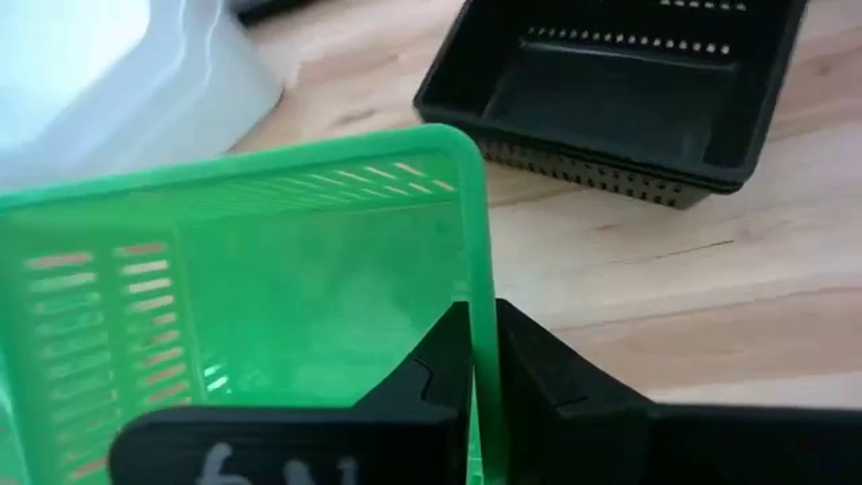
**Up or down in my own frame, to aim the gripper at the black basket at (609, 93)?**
Up

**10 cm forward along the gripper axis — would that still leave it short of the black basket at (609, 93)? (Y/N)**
Y

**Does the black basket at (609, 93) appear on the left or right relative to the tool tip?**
Right

